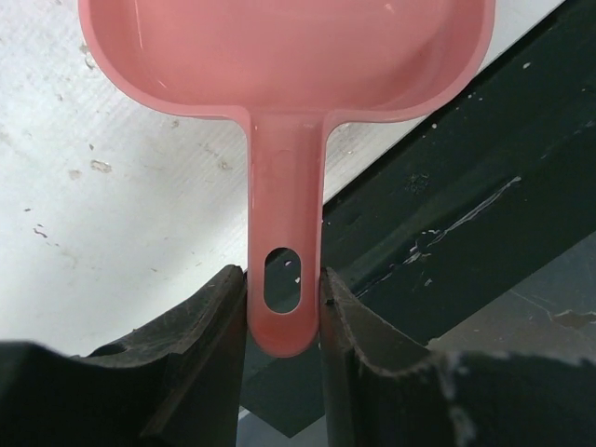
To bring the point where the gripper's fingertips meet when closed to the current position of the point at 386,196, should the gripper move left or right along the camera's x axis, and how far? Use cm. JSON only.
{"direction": "right", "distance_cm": 6.1}

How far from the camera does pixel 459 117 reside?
0.234m

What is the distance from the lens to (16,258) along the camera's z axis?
0.843 feet

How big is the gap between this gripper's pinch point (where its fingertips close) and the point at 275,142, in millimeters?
49

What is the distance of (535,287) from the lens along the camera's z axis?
0.285 m

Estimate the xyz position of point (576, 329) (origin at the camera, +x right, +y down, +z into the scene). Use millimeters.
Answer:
(212, 80, 303)

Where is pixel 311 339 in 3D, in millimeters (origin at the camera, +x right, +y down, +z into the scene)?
(3, 23, 80)

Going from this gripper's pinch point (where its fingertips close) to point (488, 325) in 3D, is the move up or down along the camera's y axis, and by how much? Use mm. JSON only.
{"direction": "down", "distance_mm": 57}

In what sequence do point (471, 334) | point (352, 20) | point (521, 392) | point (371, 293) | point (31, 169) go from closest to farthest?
point (521, 392), point (352, 20), point (31, 169), point (371, 293), point (471, 334)

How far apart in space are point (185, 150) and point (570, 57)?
0.727 ft

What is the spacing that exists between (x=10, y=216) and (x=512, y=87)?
1.009 feet

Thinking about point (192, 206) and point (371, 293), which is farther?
point (371, 293)

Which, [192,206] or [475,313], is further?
[475,313]

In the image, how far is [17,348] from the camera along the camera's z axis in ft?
0.110

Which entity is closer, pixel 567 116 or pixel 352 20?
pixel 352 20

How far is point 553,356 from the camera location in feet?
1.028

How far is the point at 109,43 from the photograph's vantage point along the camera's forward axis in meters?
0.135

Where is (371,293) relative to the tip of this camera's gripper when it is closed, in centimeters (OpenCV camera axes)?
(5.7, 3.0, 13.0)

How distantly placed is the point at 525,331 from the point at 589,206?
4.05 inches

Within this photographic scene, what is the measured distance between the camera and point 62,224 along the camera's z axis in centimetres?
24.9

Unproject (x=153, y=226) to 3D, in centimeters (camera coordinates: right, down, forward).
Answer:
(-9.1, 0.2, 25.2)

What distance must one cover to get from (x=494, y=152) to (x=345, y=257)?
111 mm

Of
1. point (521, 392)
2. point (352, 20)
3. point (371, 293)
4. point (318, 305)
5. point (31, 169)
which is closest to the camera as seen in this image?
point (521, 392)

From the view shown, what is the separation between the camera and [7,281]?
10.38 inches

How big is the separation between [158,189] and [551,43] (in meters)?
0.236

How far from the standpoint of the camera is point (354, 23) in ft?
0.516

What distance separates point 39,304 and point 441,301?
280mm
